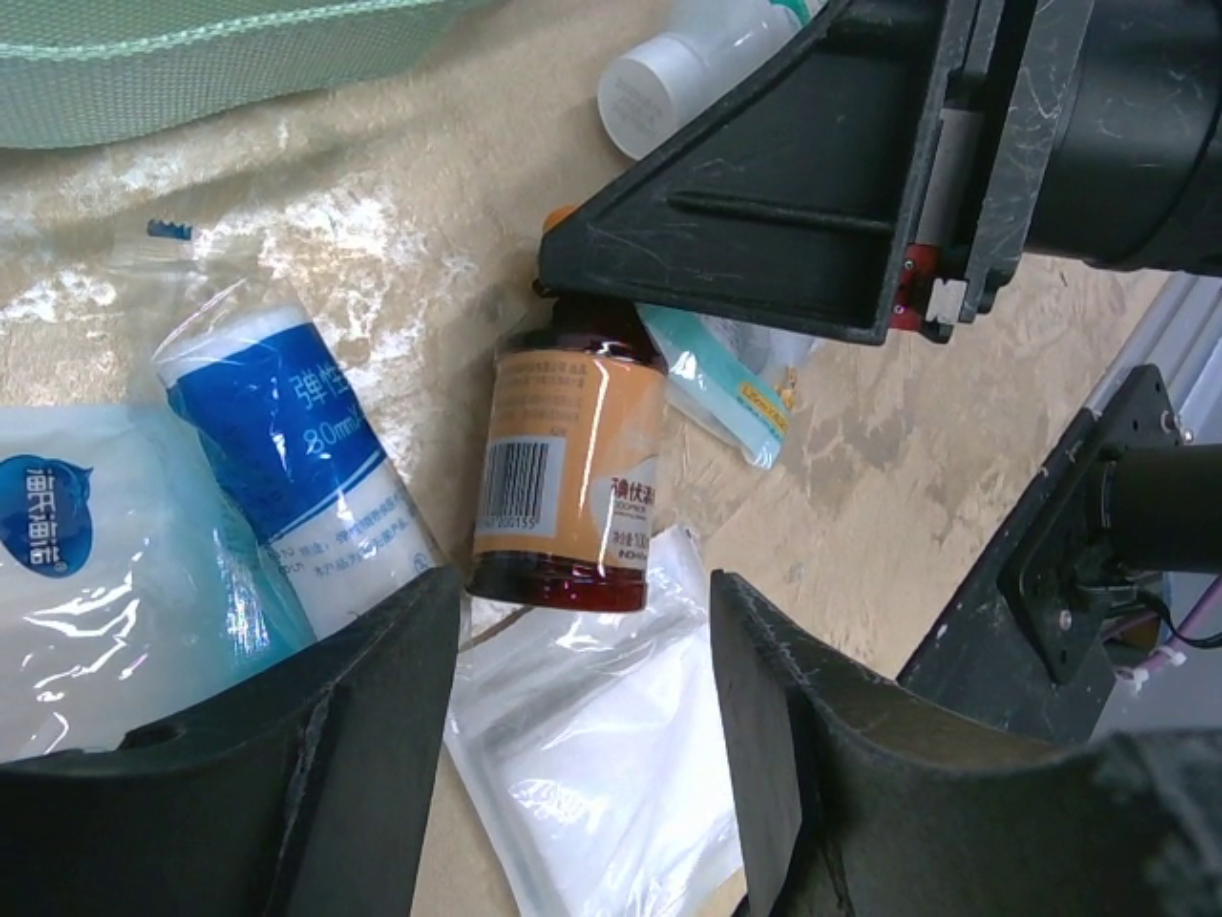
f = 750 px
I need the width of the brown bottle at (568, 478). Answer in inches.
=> around 1.6 inches
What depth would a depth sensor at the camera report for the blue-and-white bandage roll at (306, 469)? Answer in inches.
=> around 5.8 inches
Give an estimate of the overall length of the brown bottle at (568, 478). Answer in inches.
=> around 2.9 inches
